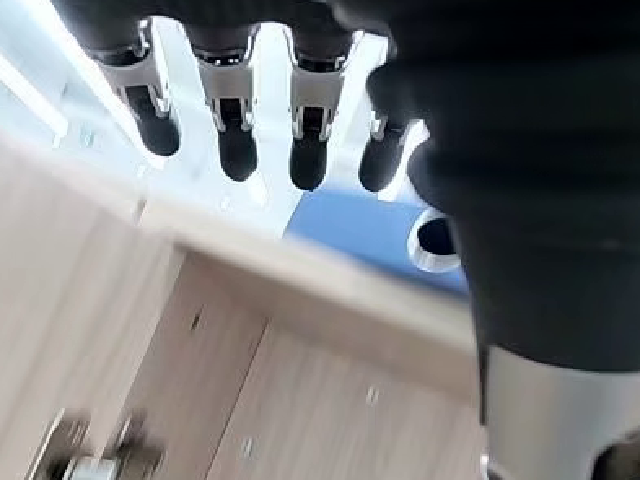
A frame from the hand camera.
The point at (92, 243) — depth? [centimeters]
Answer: 21.3 cm
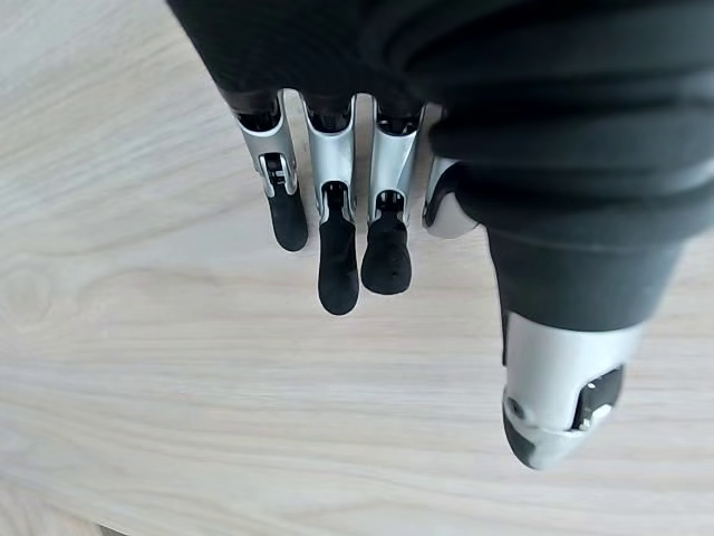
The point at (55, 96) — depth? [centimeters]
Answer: 16.9 cm
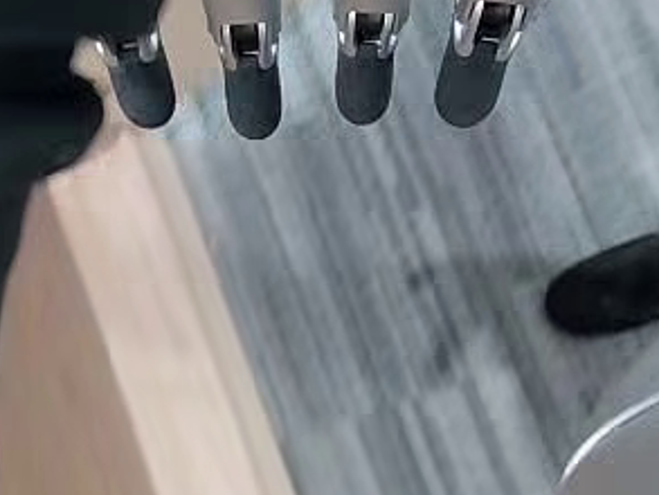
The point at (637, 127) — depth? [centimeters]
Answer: 60.8 cm
